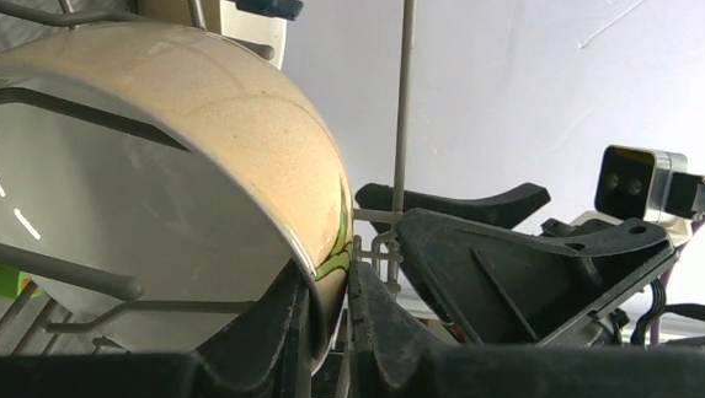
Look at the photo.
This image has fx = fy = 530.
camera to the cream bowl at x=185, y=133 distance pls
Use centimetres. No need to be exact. 10 centimetres from the camera.
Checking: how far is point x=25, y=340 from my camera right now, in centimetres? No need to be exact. Its depth is about 22 centimetres.
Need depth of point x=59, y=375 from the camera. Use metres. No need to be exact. I'd estimate 0.03 metres.
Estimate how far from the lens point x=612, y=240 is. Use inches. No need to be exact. That's 9 inches.
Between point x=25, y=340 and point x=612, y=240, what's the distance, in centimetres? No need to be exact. It's about 26 centimetres.
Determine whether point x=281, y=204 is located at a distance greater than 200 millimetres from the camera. No.
